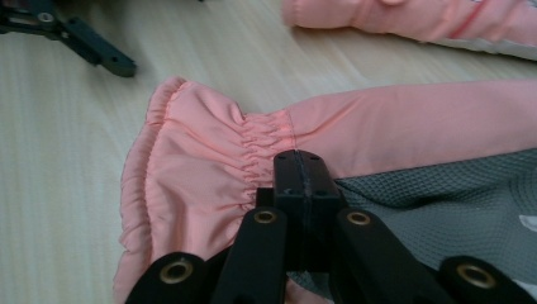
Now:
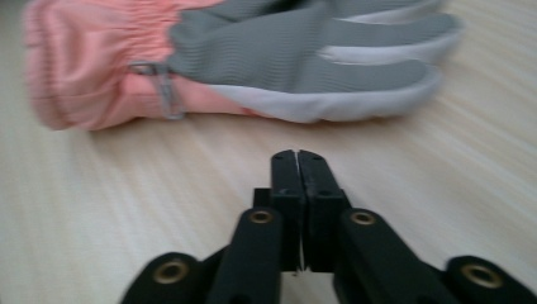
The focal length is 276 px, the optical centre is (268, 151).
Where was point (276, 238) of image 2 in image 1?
on the gripper
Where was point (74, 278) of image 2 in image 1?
out of view
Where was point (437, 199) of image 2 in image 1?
out of view
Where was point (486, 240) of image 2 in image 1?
out of view
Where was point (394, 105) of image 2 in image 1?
out of view
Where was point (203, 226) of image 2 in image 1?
out of view
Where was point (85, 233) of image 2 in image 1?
out of view
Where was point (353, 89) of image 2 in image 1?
out of view
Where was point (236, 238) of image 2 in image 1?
on the gripper
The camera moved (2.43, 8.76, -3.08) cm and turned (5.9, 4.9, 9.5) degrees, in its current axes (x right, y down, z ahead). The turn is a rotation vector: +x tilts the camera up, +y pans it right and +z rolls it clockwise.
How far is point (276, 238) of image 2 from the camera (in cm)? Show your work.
Match in image 1: it moves with the camera, so can't triangulate
Depth by eye ~ 6.2 cm
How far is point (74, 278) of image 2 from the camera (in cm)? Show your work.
Match in image 1: out of view, so can't triangulate
Depth by eye ~ 11.9 cm
